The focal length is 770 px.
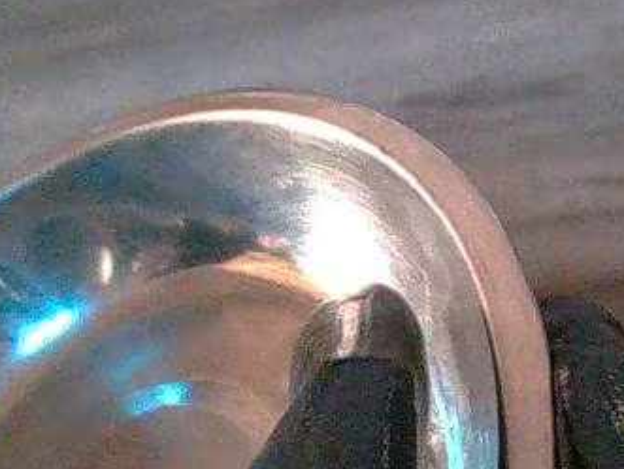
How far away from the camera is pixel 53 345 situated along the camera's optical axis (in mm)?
170

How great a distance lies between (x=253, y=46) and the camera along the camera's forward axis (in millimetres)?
240

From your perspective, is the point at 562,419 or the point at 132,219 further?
the point at 132,219

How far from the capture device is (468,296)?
9.7 centimetres

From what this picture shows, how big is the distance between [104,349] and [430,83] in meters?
0.099

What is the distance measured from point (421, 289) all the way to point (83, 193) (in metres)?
0.080

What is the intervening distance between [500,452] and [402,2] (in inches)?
7.28

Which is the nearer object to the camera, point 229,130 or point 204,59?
point 229,130

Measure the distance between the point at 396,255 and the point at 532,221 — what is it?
31mm

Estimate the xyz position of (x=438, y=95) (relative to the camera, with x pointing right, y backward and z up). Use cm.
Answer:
(3.1, -18.6, 3.4)

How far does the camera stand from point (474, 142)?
0.165m

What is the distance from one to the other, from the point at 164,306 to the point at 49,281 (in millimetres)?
26

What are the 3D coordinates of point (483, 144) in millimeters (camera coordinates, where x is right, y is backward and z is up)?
(37, -164, 20)

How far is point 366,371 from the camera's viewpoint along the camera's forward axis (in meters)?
0.077

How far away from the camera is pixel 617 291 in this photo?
0.123 meters

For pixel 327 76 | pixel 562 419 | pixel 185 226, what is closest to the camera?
pixel 562 419

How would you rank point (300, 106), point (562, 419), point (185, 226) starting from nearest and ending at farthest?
point (562, 419)
point (300, 106)
point (185, 226)

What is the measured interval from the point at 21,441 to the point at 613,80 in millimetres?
151

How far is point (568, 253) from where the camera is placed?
0.437 ft

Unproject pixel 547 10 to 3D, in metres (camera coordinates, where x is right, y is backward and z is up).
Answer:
(0.065, -0.206, 0.061)

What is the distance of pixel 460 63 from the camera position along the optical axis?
197 millimetres

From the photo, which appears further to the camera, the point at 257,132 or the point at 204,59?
the point at 204,59

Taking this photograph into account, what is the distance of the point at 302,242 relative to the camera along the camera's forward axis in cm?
15.1
